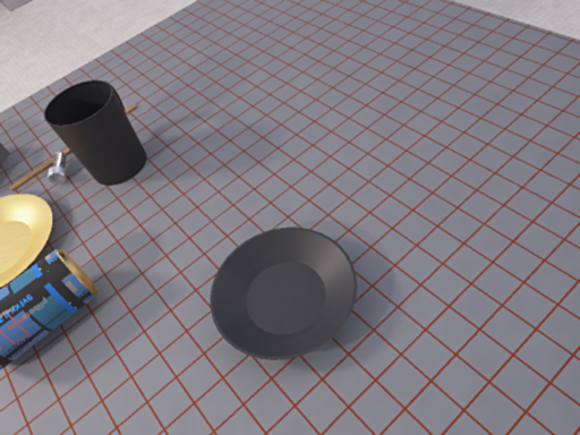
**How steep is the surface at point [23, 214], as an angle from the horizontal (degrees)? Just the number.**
24

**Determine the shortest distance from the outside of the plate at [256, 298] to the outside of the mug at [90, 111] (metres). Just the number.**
0.226

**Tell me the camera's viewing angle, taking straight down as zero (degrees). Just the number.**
40

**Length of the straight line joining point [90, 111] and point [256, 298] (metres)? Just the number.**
0.366

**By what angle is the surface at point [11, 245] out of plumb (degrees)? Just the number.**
90

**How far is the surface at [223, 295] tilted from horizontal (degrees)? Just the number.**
35

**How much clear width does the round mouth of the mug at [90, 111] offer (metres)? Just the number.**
0.087

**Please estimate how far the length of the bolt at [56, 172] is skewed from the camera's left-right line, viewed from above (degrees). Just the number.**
77

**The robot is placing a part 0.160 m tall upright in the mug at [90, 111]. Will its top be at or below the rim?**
Nope

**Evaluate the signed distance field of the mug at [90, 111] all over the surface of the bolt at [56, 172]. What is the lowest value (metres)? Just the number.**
0.034

